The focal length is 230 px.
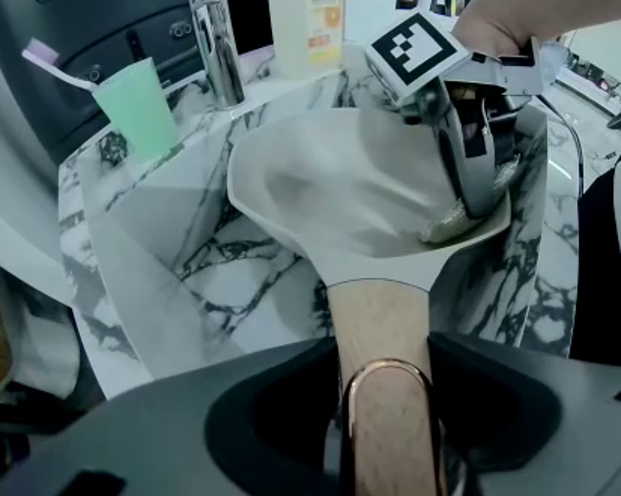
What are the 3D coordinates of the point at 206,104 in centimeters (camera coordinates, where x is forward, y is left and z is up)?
(28.5, 15.4, 19.2)

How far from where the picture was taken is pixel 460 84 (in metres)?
0.124

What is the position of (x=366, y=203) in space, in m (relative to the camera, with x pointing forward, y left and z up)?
(0.318, -0.078, 0.064)

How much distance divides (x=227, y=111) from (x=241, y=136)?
3.8 centimetres

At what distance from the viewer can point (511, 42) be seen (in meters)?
0.105

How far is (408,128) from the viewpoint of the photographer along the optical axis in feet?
0.998

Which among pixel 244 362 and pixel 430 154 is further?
pixel 430 154

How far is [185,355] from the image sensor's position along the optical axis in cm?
25.4

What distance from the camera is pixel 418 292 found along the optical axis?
10.7 cm

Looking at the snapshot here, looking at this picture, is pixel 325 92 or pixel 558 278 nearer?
pixel 558 278

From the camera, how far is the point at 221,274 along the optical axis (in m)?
0.308

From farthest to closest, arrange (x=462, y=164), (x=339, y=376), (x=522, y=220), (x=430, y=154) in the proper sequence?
(x=430, y=154)
(x=462, y=164)
(x=522, y=220)
(x=339, y=376)

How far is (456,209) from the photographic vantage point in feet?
0.605

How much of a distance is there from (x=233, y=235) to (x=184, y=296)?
0.106 meters

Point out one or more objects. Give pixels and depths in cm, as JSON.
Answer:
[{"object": "wooden handle", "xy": [376, 331], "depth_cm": 9.9}, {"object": "sink", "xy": [163, 254], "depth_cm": 29.2}]

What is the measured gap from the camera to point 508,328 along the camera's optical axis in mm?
82

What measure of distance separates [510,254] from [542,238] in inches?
1.52

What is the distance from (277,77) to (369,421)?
418 millimetres
